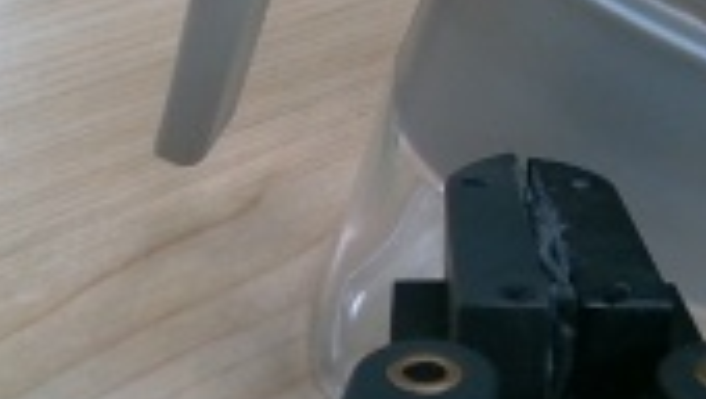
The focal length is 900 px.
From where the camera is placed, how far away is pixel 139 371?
0.17m

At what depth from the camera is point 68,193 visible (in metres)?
0.19

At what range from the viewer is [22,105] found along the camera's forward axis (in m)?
0.20

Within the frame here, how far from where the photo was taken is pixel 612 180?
0.10 m

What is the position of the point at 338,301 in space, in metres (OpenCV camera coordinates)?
(-0.003, 0.021, 0.183)

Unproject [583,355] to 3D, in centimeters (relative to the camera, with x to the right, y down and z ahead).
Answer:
(2.0, 1.4, 7.8)

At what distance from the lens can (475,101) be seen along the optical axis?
109 millimetres

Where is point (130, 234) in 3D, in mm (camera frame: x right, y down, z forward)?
(-45, 7, 188)

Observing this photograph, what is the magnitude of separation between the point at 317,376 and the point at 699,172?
0.326 ft

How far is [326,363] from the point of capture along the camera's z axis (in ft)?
0.58

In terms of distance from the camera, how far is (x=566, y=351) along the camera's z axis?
78 mm

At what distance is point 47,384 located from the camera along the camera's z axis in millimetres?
162

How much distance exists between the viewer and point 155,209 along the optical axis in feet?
0.64

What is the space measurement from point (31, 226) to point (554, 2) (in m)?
0.13
